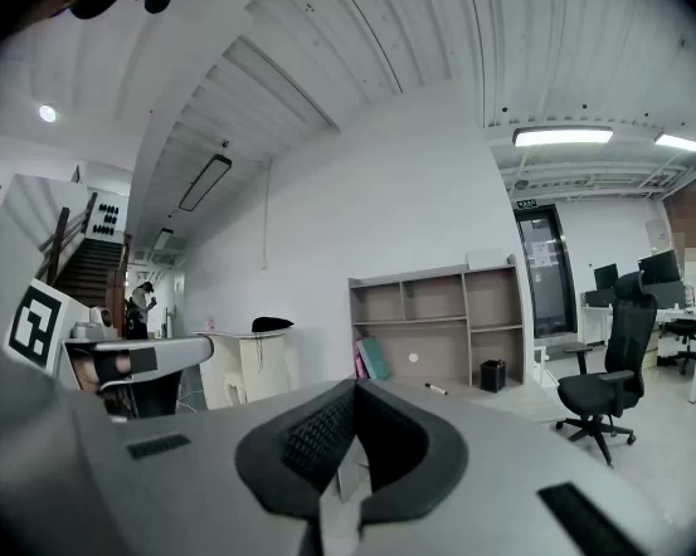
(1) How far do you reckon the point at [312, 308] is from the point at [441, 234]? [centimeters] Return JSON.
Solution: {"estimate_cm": 101.3}
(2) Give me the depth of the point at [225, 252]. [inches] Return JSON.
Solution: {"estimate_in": 91.1}
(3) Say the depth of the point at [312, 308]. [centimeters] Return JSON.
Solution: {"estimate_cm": 140.7}
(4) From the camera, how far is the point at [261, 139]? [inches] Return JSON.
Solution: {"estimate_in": 67.4}
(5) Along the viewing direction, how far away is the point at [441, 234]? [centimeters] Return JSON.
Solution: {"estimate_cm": 99.7}
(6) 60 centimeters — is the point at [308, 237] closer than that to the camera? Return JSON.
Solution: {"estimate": false}
